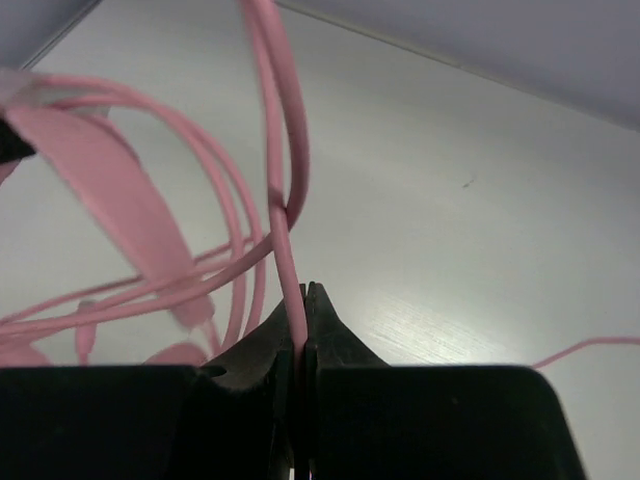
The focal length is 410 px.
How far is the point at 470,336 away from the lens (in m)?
0.452

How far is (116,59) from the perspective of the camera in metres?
0.616

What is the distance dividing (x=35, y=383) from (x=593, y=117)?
71.0 cm

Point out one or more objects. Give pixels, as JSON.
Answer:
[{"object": "thin pink cord", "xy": [286, 211]}]

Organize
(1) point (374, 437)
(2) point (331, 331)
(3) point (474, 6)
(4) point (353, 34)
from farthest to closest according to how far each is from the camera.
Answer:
(4) point (353, 34)
(3) point (474, 6)
(2) point (331, 331)
(1) point (374, 437)

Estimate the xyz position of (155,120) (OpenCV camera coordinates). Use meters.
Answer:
(-0.229, -0.167, 0.570)

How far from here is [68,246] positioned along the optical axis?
492 mm

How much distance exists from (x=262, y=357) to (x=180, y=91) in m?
0.592

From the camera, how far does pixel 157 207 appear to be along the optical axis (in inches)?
7.80

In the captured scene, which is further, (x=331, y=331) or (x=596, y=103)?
(x=596, y=103)

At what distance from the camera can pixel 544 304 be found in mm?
466

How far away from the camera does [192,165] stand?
53.9 cm

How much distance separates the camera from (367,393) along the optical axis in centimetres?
3.2

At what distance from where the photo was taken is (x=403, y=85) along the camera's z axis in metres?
0.599

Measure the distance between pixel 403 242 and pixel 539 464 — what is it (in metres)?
0.476

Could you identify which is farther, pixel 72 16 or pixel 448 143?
pixel 72 16

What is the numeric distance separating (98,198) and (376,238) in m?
0.363

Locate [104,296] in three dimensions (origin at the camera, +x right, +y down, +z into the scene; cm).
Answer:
(-24.6, 6.5, 46.6)
